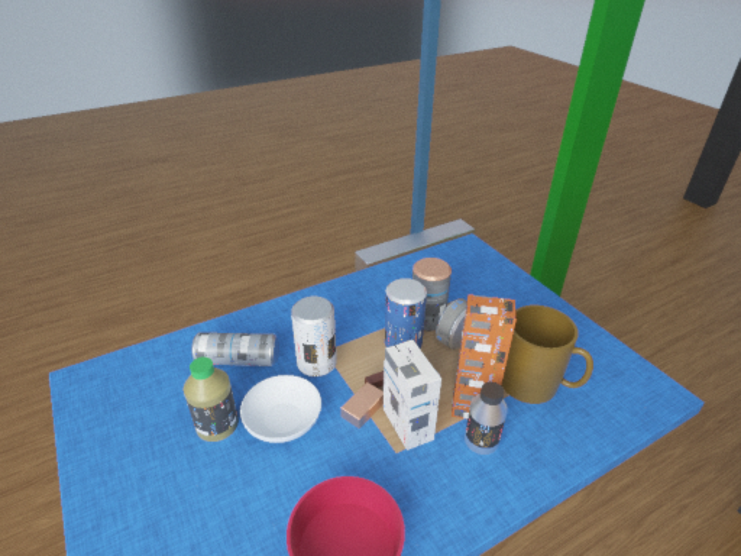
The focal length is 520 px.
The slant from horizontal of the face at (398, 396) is 90°.
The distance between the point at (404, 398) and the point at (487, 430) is 0.12 m.
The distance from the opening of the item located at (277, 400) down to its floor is 0.03 m.
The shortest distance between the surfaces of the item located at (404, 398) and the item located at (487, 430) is 0.05 m.
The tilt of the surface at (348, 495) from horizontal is 77°.
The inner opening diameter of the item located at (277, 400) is 0.11 m.
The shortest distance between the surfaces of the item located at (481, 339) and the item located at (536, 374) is 0.03 m.
